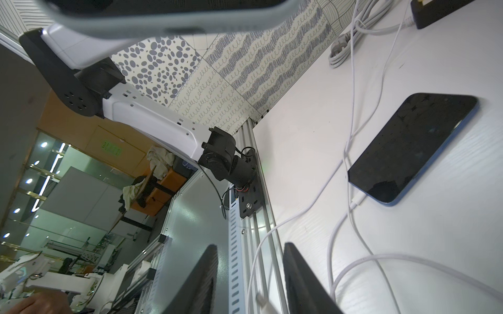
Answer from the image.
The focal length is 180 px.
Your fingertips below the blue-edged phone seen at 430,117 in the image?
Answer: Yes.
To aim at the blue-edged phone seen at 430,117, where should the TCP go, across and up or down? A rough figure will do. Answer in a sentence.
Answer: To face the blue-edged phone seen at 430,117 head-on, the hand should translate 223 millimeters right and 28 millimeters up.
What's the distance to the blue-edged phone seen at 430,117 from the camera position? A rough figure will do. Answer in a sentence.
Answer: Measured from the camera, the blue-edged phone seen at 430,117 is 218 millimeters away.
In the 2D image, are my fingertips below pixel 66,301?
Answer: No.
